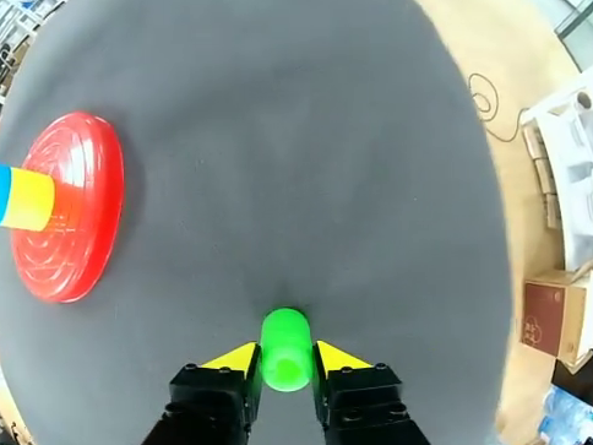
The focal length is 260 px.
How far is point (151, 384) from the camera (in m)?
0.163
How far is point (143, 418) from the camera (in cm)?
16.4
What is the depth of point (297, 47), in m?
0.154
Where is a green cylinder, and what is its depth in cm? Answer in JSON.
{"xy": [287, 342], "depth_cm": 11.1}
